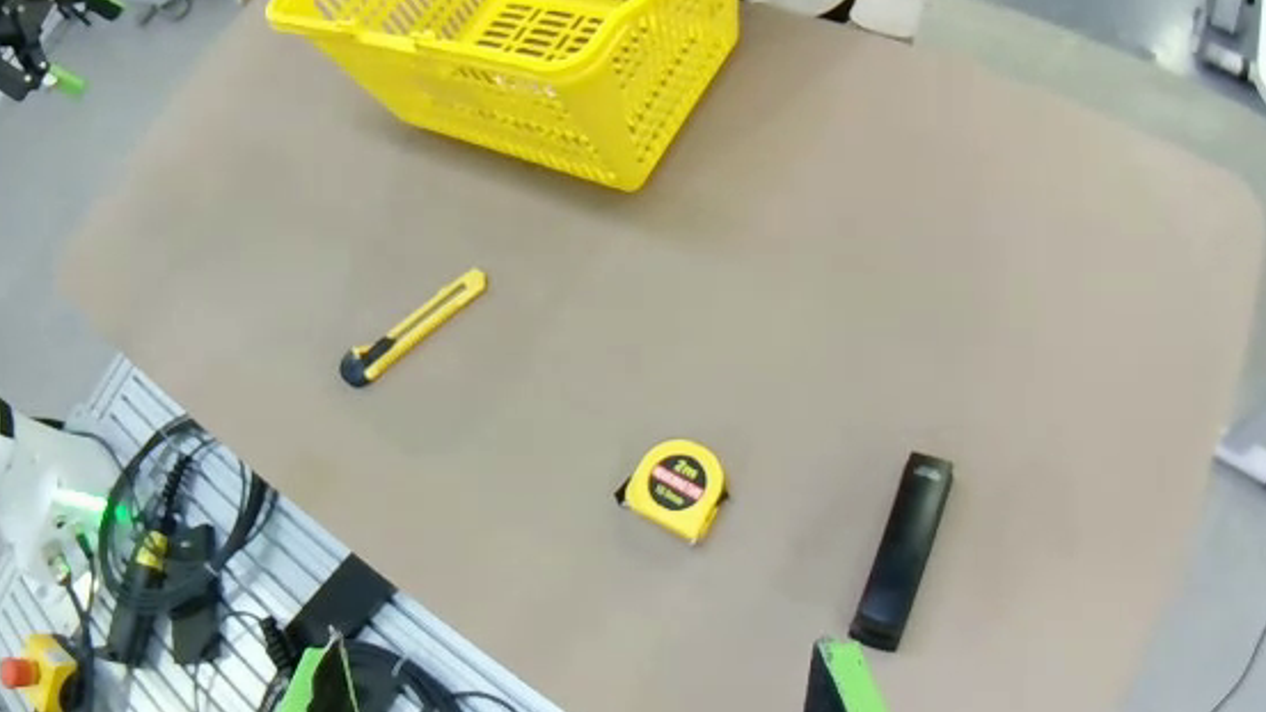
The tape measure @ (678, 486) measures 58 millimetres across.
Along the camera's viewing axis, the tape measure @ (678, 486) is 534 millimetres out.
